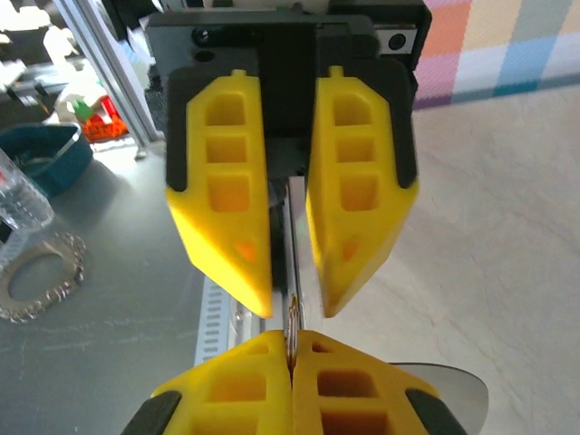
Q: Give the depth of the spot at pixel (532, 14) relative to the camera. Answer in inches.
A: About 24.5 in
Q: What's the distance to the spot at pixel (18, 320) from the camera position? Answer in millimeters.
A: About 507 mm
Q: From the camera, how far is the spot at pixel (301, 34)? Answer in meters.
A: About 0.112 m
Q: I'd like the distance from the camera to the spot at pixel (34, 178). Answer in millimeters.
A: About 625 mm
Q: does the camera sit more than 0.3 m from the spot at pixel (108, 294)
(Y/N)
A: Y
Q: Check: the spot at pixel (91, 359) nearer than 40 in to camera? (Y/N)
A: Y
